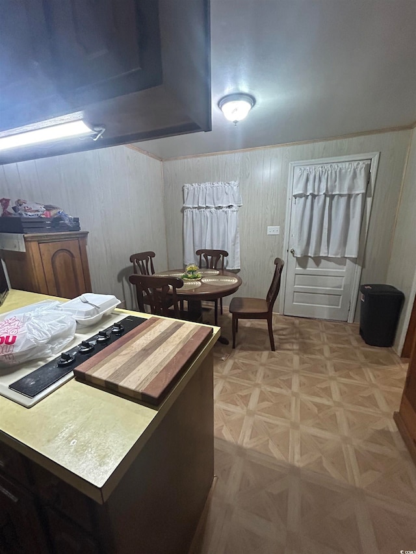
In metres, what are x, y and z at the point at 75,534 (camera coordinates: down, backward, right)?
(0.63, -0.54, -0.32)

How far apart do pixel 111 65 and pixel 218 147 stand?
2.68 meters

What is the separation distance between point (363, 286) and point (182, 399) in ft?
8.51

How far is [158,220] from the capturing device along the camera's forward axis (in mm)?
3445

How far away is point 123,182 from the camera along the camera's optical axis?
274 cm

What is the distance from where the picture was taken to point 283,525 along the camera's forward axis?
1.05 m

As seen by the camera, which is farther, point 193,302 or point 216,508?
point 193,302

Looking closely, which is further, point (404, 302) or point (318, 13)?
point (404, 302)

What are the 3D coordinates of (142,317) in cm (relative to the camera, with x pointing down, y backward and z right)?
(19, -106, -31)

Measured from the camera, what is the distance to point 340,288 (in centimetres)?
292

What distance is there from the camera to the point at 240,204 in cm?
312

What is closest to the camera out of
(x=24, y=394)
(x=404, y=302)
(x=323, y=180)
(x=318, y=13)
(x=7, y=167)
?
(x=24, y=394)

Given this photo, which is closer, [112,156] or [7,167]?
[7,167]

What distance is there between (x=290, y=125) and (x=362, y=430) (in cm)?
271

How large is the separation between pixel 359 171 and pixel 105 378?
3.17 meters

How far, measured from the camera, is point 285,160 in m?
2.83

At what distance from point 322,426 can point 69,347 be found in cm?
167

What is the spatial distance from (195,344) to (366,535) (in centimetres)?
124

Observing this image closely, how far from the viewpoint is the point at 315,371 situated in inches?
81.6

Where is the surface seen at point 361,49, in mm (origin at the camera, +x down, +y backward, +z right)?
(-1328, -1285, 895)

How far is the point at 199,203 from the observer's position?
3291 mm

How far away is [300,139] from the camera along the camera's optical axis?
105 inches

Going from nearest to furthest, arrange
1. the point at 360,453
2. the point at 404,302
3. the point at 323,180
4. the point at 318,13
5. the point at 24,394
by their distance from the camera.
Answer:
1. the point at 24,394
2. the point at 318,13
3. the point at 360,453
4. the point at 404,302
5. the point at 323,180
